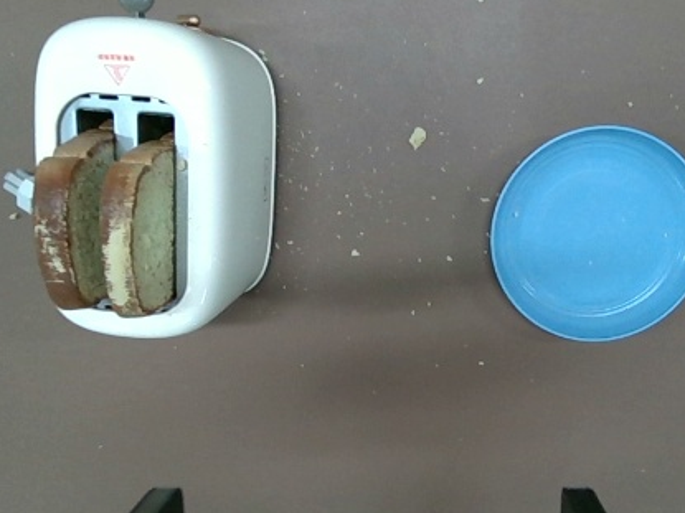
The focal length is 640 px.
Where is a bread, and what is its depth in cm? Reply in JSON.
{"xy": [70, 178], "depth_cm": 36.9}
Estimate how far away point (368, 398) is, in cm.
63.8
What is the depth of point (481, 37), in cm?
56.4
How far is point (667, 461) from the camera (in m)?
0.65
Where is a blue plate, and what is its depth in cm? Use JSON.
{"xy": [601, 218], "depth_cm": 59.3}
